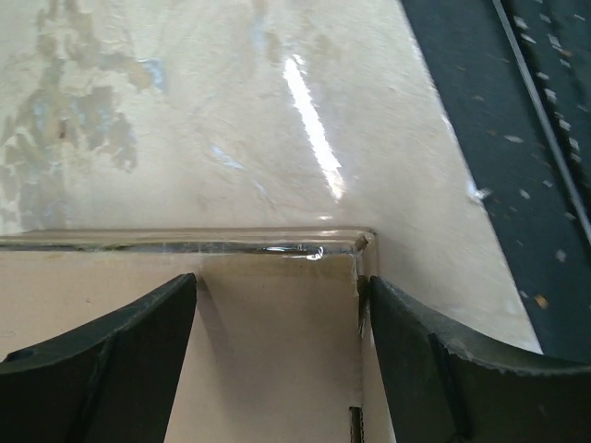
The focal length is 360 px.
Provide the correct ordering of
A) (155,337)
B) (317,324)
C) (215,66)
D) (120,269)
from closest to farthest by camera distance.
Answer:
1. (155,337)
2. (317,324)
3. (120,269)
4. (215,66)

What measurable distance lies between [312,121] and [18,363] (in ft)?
0.533

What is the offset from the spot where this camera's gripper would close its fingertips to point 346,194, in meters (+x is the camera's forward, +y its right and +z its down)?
(0.045, 0.032, -0.041)

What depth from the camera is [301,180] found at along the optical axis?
200 millimetres

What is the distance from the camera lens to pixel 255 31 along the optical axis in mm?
197

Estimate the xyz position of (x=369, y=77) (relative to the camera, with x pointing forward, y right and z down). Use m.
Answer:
(0.182, 0.035, -0.075)

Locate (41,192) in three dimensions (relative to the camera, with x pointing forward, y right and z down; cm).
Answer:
(26.2, -19.1, -2.4)

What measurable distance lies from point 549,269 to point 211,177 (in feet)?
0.607

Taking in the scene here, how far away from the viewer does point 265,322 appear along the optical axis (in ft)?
0.474

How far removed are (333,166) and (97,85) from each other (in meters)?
0.168

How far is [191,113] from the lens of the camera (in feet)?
0.706

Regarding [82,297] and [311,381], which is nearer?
[311,381]

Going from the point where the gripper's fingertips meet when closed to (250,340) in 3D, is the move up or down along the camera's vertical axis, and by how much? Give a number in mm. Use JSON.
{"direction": "down", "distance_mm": 23}

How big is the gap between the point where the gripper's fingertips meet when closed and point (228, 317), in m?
0.026

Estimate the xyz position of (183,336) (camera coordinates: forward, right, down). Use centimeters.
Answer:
(13.1, -4.3, 4.1)

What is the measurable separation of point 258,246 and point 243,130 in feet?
0.291

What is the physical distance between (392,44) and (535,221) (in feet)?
0.359

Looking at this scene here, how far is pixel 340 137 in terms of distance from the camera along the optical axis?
0.190m

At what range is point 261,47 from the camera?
19.7cm

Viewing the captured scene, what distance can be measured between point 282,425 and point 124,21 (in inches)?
9.62

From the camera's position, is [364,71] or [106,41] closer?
[364,71]

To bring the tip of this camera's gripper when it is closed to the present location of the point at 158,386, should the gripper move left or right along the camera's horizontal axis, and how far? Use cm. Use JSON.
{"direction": "left", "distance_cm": 3.5}

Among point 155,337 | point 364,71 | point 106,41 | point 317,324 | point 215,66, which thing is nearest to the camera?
point 155,337

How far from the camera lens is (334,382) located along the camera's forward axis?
0.139 metres

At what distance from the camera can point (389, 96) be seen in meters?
0.180

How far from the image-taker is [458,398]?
69 millimetres
